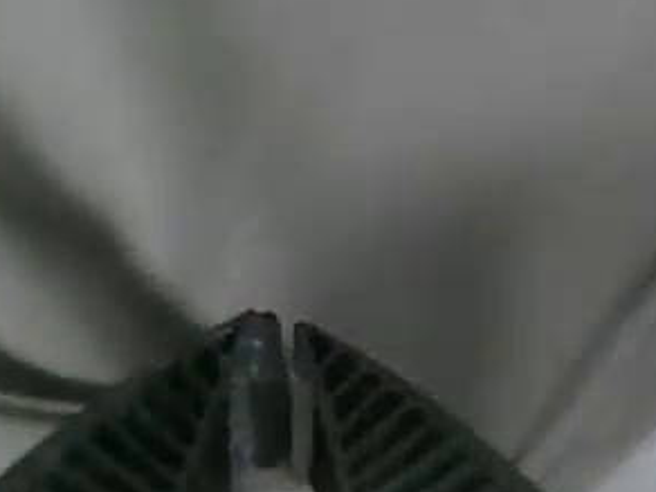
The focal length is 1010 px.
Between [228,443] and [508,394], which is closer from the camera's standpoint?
[228,443]

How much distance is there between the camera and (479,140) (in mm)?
146

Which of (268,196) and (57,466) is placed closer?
(57,466)

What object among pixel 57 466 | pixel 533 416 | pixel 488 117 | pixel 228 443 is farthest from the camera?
pixel 533 416

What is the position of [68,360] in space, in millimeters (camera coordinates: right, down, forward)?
(-40, 18, 161)

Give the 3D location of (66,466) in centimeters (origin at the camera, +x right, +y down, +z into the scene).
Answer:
(-2.5, 2.1, 10.1)

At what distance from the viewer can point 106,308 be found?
0.514 ft

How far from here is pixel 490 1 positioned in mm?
137

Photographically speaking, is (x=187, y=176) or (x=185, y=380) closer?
(x=185, y=380)

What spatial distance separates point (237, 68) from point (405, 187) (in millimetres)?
30

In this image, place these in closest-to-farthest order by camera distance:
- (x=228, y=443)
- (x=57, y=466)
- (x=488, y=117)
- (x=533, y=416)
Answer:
1. (x=57, y=466)
2. (x=228, y=443)
3. (x=488, y=117)
4. (x=533, y=416)

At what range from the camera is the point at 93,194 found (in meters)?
0.148

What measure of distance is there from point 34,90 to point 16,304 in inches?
1.36

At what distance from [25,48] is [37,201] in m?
0.023

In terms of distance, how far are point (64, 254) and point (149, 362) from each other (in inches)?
0.89

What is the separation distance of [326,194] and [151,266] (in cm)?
2.9

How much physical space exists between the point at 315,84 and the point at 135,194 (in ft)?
0.102

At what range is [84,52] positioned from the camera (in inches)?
5.42

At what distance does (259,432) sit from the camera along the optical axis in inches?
4.96

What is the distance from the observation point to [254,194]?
0.148 m

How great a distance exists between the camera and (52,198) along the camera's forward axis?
14.8 centimetres

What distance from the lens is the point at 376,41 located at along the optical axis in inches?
5.47

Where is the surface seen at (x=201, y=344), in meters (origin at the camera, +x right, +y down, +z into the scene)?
(-0.016, 0.012, 0.125)
